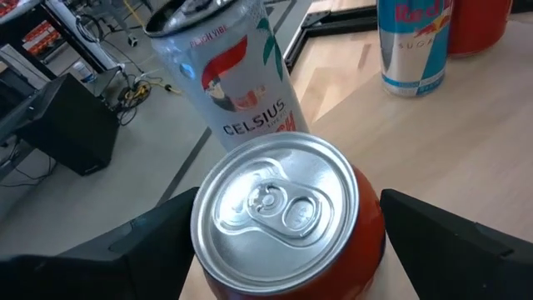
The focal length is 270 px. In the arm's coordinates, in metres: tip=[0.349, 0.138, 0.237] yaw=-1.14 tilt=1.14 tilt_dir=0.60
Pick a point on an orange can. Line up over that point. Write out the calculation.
Orange can: at (286, 221)
Where the gripper would land: (293, 199)
Gap right in the image ≈ 0.003 m
Gap up in the image ≈ -0.021 m
Image right, in the arm's axes = (cos(yaw), sin(yaw)) = (cos(-1.14), sin(-1.14)) = (0.418, -0.909)
Image up, in the arm's axes = (-sin(yaw), cos(yaw)) = (0.909, 0.418)
Move = gap right × image right + gap up × image up = 0.003 × (0.418, -0.909) + (-0.021) × (0.909, 0.418) = (-0.018, -0.012) m
Goal = tip + move = (0.349, 0.138) + (-0.018, -0.012) = (0.331, 0.126) m
Length of the move = √((-0.018)² + (-0.012)²) = 0.022 m
Already lined up (within 0.02 m)? 0.022 ≥ 0.02, so no
